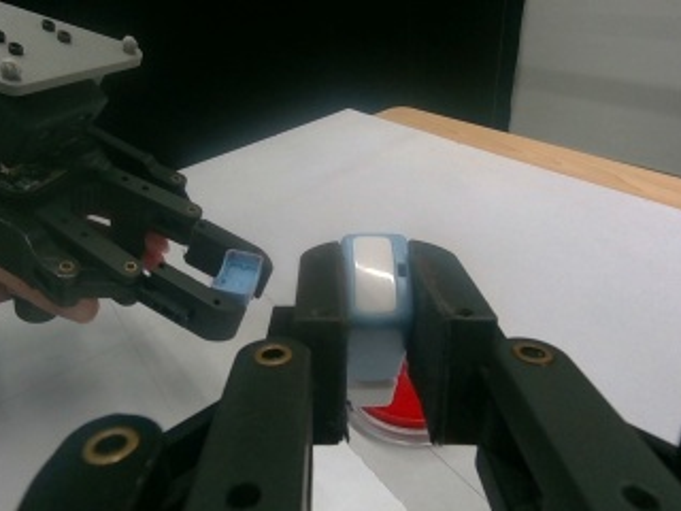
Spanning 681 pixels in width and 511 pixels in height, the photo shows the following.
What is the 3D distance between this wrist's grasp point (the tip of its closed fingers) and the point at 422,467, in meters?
0.146

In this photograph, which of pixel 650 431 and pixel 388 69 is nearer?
pixel 650 431

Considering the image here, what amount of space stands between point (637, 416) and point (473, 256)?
0.150 metres

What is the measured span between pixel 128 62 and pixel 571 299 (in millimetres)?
282

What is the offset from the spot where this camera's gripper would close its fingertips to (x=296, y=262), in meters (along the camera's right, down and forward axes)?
(-0.042, -0.001, 0.252)

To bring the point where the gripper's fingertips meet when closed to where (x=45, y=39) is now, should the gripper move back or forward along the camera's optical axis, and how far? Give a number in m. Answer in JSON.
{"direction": "forward", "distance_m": 0.046}

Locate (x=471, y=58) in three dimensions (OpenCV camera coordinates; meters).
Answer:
(0.373, -0.563, 1.323)

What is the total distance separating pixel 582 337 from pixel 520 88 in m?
1.622

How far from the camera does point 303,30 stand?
34.51 inches

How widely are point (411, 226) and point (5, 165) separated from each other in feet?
0.948

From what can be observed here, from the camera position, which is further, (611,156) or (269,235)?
(611,156)

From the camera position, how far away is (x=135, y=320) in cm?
32.8

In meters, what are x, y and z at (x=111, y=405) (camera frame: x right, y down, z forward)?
(-0.134, 0.088, 0.268)

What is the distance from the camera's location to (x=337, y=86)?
0.982 metres

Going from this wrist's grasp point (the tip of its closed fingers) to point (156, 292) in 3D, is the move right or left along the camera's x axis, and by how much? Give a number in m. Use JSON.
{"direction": "left", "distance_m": 0.080}

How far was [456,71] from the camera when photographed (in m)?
1.296

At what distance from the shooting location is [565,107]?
1.604m

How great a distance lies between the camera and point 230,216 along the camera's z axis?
43.7cm

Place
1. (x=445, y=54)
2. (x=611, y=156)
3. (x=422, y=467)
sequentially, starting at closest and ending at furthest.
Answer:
(x=422, y=467), (x=445, y=54), (x=611, y=156)

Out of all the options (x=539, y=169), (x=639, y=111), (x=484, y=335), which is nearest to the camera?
(x=484, y=335)

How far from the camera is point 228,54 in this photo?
768 millimetres

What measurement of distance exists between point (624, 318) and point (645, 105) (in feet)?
4.909

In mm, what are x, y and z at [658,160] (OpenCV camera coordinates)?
(1028, -307, 1501)

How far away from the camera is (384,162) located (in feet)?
1.630

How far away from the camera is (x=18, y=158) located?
6.61 inches

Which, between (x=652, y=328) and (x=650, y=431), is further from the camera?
(x=652, y=328)
